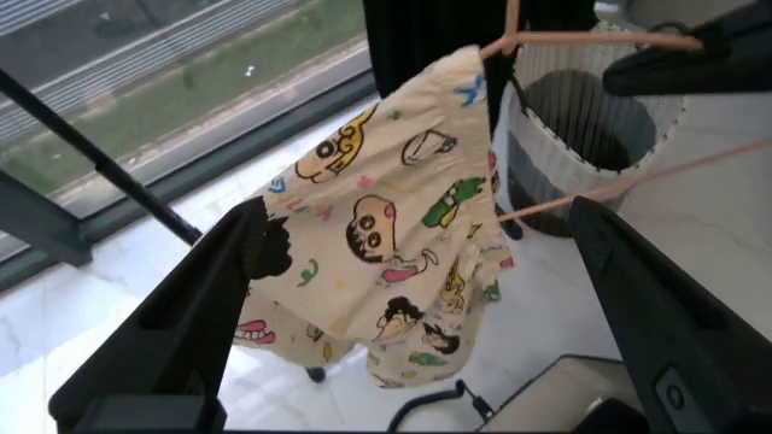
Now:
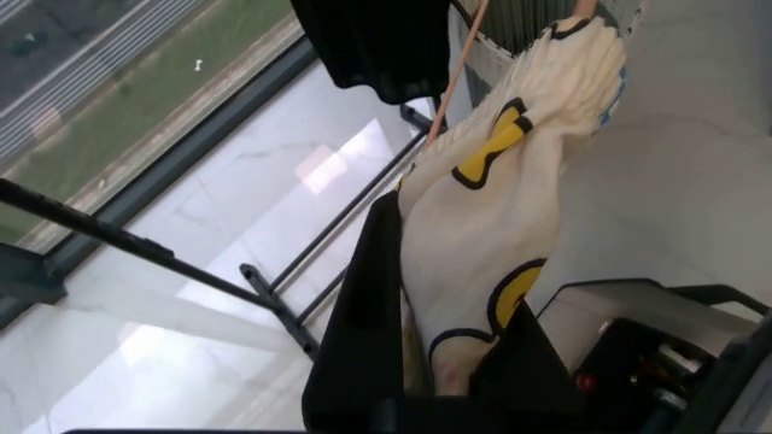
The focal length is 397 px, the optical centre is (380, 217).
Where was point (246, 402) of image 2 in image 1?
[232, 398]
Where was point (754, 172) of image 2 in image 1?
[755, 281]
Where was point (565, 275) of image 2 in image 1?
[559, 340]
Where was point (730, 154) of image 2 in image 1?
[734, 259]
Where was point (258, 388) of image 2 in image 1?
[246, 388]
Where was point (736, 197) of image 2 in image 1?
[734, 300]
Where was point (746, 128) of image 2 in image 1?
[753, 237]
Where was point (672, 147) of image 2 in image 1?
[681, 241]
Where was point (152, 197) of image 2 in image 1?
[184, 184]
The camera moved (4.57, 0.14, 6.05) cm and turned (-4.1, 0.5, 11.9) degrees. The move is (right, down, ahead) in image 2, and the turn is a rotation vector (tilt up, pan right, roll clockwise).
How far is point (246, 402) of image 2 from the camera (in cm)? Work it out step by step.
In image 1: (232, 398)
Lens distortion: small
Corrected for the turn = (232, 398) rotated by (4.1, -0.5, -11.9) degrees = (269, 391)
Disparity in x = 269 − 246 = 23 px
Pixels from centre = 269 − 380 = -111 px
Depth = (focal length × move right − pixels from centre × move ahead) ÷ disparity = (397 × 4.57 − (-111) × 6.05) ÷ 23 = (1814.29 − (-671.55)) ÷ 23 = 2485.84 ÷ 23 = 108.1 cm
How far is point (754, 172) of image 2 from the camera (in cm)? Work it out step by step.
In image 1: (755, 281)
Lens distortion: small
Corrected for the turn = (755, 281) rotated by (4.1, -0.5, -11.9) degrees = (750, 175)
Disparity in x = 750 − 754 = -4 px, too small to triangulate
Depth ≈ 101.2 cm
